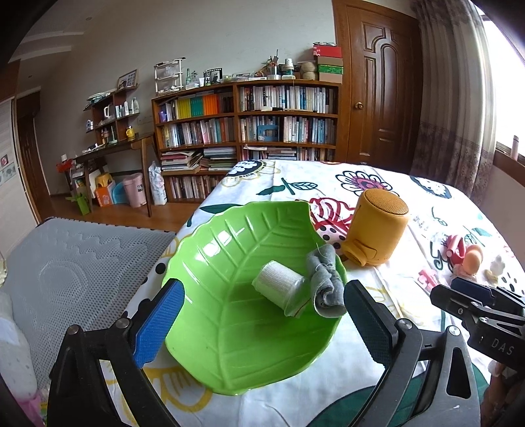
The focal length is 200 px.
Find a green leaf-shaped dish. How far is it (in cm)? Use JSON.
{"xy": [236, 341], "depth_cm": 15.8}
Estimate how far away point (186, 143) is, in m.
1.662
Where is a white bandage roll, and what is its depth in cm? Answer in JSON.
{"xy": [278, 282], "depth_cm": 17.8}
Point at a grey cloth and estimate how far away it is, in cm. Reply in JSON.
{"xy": [327, 288], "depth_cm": 14.8}
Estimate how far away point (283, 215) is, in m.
0.286
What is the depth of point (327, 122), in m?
1.403
